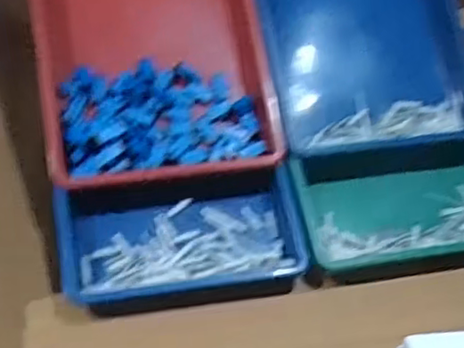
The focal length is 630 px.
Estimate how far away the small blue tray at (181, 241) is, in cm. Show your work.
Endpoints: (57, 254), (304, 232)
Real size ≈ 25.5 cm
Apparent size = √((304 - 57)² + (254 - 232)²) = 248 px
Distance from the camera = focal length × real size / apparent size = 630 × 25.5 / 248 = 64.8 cm
